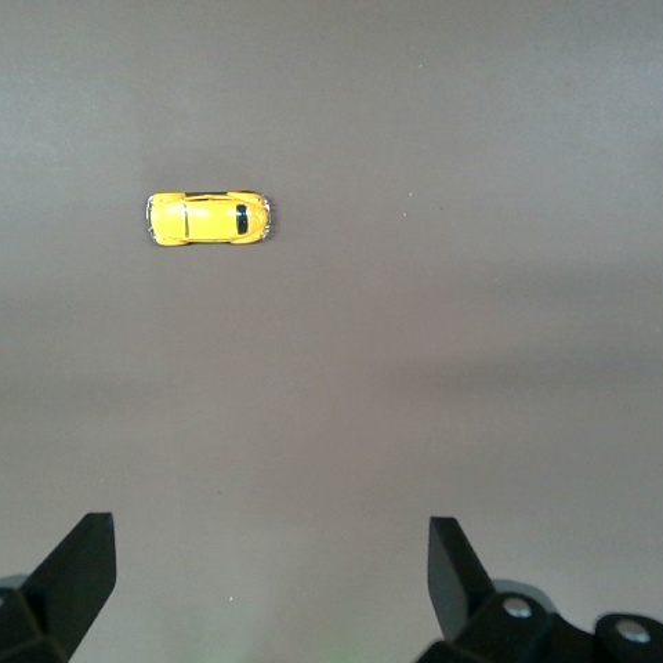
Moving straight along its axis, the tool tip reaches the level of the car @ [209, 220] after 32 centimetres.
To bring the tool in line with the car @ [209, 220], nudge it left.
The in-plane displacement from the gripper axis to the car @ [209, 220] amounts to 8 centimetres to the left and 12 centimetres up.
